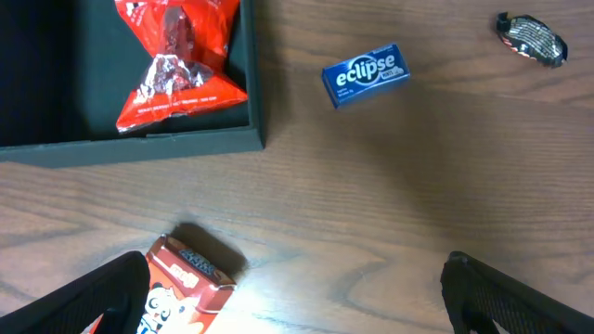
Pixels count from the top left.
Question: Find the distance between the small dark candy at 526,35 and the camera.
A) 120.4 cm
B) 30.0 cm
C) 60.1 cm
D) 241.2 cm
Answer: B

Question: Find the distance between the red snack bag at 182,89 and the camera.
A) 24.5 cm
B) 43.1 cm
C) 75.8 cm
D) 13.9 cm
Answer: A

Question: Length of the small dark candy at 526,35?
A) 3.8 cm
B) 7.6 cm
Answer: B

